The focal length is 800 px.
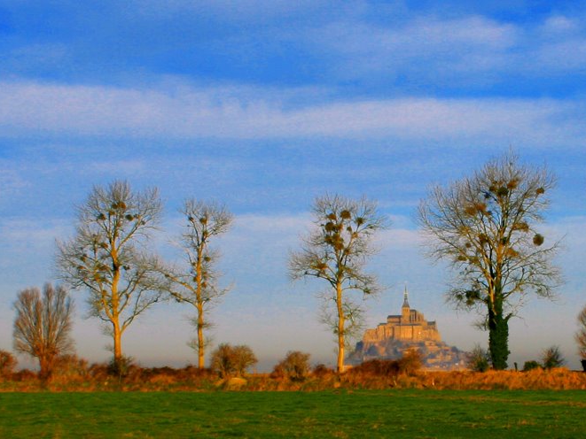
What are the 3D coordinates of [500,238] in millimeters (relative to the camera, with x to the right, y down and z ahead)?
(12607, 1159, 48425)

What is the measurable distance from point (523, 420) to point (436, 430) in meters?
3.65

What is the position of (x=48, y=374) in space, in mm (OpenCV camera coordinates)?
(-14391, 9157, 47479)

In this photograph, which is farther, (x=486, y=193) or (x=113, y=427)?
(x=486, y=193)

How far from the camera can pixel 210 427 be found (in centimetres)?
2334

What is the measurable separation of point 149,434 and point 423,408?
39.3ft

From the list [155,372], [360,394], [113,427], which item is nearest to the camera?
[113,427]

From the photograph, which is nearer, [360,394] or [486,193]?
[360,394]

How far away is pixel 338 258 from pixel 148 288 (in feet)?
39.3

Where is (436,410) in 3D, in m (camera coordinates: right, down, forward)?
(5.23, 6.96, 29.07)

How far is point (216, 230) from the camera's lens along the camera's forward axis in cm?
5187

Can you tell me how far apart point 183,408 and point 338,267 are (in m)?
20.9

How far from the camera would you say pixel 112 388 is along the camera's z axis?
1730 inches

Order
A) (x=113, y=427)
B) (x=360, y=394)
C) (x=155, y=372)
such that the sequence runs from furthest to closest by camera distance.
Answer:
1. (x=155, y=372)
2. (x=360, y=394)
3. (x=113, y=427)

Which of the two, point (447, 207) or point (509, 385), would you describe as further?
point (447, 207)

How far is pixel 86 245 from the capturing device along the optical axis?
5048 centimetres

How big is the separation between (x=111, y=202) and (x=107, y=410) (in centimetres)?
2364

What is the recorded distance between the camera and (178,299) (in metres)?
51.1

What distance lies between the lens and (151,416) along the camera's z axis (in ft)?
89.1

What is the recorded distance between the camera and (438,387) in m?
42.9

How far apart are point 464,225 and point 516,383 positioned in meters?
11.3

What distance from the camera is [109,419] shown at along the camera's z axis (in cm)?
2599

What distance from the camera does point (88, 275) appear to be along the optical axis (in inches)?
1963
